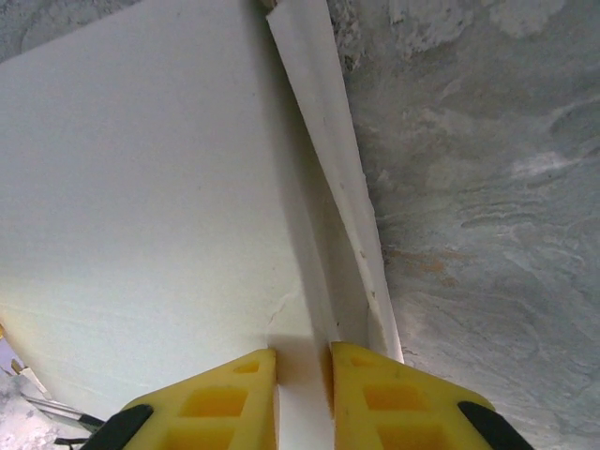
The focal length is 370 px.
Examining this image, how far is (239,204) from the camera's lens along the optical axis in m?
0.08

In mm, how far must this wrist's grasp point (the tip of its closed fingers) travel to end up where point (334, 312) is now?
15

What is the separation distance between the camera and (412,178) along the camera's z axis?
3.79 inches

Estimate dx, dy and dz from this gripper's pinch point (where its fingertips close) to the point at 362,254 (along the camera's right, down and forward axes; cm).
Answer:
(1.5, -2.8, 0.5)

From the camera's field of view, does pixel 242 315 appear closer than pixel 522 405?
Yes

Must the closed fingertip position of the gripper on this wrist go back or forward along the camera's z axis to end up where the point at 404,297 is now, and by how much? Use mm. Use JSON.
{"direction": "forward", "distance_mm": 31}

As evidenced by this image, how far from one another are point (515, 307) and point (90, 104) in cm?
13.0

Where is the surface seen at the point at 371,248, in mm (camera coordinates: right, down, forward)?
(20, 7, 105)

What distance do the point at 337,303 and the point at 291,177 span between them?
1.51 inches

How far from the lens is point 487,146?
0.275ft

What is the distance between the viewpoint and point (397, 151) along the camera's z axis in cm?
9.3

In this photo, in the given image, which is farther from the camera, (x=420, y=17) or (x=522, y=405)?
(x=522, y=405)

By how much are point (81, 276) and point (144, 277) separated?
1.43 inches

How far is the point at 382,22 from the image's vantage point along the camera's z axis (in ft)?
0.25

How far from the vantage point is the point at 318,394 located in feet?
0.31

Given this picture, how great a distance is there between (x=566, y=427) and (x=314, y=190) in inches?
5.25

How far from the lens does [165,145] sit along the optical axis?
85mm

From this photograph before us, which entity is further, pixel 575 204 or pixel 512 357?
pixel 512 357

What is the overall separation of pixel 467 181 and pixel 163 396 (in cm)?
8.3

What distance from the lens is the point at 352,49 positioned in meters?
0.08

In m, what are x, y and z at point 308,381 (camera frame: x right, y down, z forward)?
(0.002, 0.040, 0.095)

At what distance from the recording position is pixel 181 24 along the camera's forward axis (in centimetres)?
7.1

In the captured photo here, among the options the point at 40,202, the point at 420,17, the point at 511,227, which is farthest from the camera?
the point at 40,202

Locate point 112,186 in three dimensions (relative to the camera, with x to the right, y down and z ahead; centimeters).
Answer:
(-5.2, -1.1, 10.0)

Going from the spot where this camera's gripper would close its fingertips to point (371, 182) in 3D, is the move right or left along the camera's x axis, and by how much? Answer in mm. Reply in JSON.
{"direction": "right", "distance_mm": 19}

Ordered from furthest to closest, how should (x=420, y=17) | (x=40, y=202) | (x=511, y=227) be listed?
1. (x=40, y=202)
2. (x=511, y=227)
3. (x=420, y=17)
